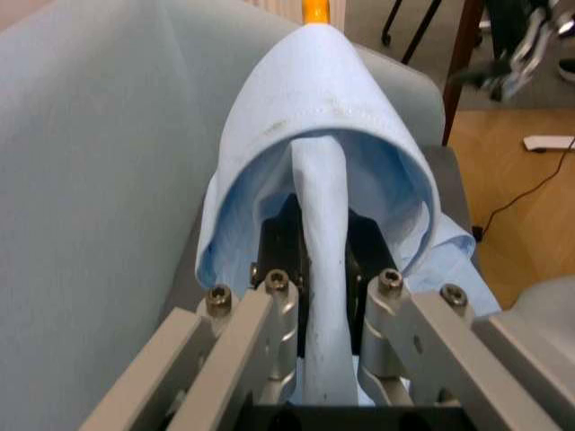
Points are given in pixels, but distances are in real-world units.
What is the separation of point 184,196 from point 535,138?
1411 mm

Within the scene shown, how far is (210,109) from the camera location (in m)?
0.708

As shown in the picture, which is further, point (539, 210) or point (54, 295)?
point (539, 210)

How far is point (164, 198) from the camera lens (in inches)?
23.84

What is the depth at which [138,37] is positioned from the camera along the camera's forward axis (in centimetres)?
52.0

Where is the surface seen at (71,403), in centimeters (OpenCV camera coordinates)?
(-29.9, 19.6, 40.4)

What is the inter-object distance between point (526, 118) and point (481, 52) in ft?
1.670

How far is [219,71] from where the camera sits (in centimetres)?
65.7

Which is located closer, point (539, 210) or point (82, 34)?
point (82, 34)

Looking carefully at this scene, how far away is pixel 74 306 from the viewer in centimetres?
40.3

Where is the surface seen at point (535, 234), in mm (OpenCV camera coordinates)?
(873, 45, 1000)

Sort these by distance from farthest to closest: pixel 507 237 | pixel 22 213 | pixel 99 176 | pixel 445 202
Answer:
pixel 507 237
pixel 445 202
pixel 99 176
pixel 22 213

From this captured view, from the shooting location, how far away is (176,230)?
64.6 cm

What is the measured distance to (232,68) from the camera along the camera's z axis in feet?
2.140

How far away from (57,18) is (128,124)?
0.457ft

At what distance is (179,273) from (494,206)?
1118 millimetres

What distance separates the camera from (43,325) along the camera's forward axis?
1.184 ft

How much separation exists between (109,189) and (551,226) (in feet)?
4.373

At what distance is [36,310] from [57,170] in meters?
0.134

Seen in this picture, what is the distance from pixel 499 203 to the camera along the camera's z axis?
108.7 cm

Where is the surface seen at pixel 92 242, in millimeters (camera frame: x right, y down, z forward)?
(-287, 28, 432)

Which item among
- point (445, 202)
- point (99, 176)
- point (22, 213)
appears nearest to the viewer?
point (22, 213)

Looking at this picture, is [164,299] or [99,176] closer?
[99,176]
